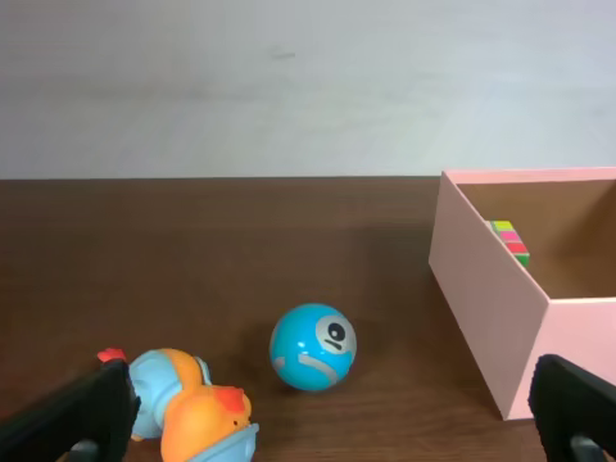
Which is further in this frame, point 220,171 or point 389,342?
point 220,171

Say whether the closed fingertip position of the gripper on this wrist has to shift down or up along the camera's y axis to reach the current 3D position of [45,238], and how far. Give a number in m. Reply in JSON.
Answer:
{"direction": "up", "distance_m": 0.026}

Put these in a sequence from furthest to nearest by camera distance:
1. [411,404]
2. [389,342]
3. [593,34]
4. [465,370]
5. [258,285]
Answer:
[593,34]
[258,285]
[389,342]
[465,370]
[411,404]

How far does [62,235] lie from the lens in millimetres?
489

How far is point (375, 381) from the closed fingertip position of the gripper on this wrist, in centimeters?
21.9

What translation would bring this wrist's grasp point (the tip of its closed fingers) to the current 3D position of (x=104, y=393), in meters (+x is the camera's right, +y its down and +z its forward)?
(-0.047, -0.001, -0.009)

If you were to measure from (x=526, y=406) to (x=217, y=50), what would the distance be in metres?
0.510

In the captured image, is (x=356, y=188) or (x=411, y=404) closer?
(x=411, y=404)

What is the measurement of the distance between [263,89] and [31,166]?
0.355 metres

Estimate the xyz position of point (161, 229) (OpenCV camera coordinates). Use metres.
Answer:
(-0.169, -0.002, 0.496)

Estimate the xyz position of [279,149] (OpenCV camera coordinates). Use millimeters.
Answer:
(-40, -117, 602)

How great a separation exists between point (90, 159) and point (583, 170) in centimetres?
61.9

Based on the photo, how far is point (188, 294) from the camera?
15.35 inches

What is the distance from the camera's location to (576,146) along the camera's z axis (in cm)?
59.2

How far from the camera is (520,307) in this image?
0.245 meters

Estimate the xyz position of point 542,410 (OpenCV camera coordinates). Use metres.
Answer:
(0.052, 0.040, 0.088)

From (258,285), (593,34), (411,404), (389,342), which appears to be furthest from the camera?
(593,34)

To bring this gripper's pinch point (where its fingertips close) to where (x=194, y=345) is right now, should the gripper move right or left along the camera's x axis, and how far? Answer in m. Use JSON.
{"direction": "left", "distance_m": 0.095}

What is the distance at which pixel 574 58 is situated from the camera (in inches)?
20.91

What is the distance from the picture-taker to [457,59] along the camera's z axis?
1.757ft

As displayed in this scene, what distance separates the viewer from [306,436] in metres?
0.262

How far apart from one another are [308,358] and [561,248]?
31.3cm

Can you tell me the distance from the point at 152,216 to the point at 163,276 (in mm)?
137

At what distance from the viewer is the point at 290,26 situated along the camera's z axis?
0.521 meters

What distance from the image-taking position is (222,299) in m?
0.383

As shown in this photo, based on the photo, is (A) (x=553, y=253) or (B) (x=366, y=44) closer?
(A) (x=553, y=253)

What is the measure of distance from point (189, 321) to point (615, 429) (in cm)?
33.3
